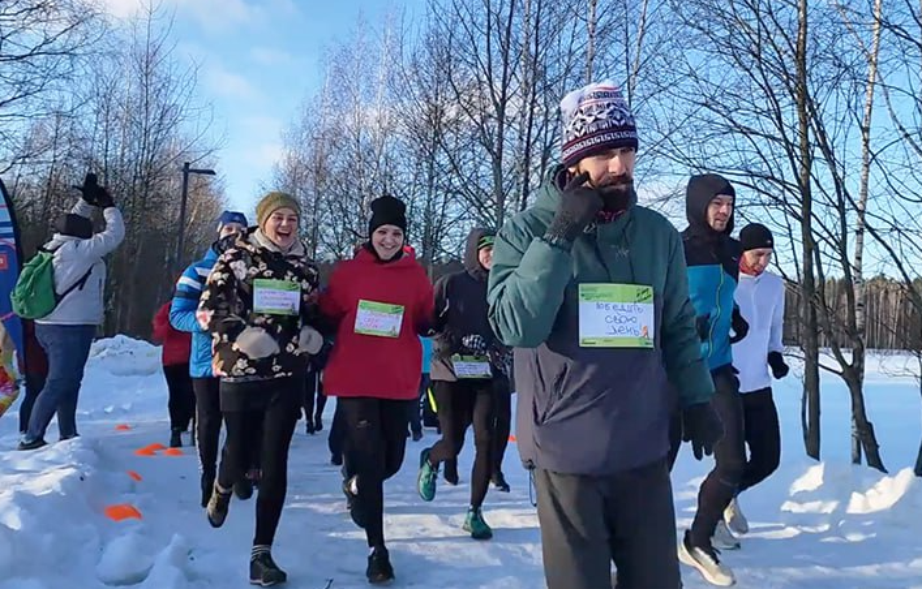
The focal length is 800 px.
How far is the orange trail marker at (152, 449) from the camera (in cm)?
748.0
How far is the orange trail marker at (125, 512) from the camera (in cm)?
482.4
